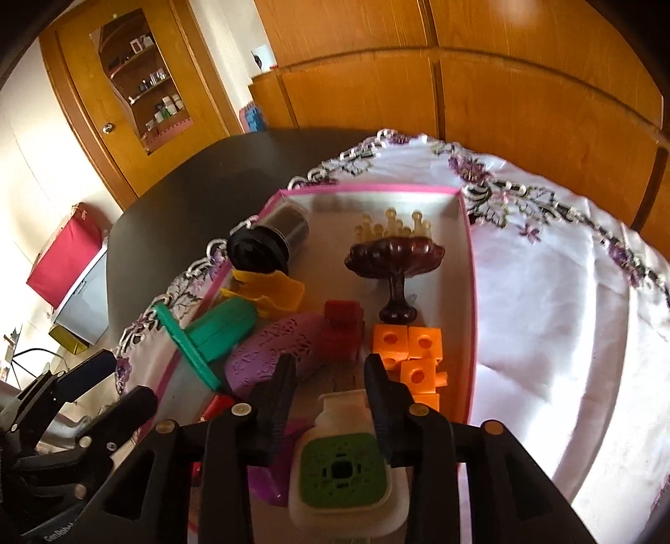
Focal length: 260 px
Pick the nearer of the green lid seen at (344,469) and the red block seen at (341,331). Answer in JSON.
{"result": "green lid"}
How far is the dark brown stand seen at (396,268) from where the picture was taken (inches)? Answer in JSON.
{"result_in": 5.8}
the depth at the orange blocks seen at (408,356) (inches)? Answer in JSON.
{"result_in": 5.2}
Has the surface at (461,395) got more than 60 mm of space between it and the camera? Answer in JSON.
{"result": true}
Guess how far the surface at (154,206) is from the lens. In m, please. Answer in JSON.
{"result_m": 0.501}
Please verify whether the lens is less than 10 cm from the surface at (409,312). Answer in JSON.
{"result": false}
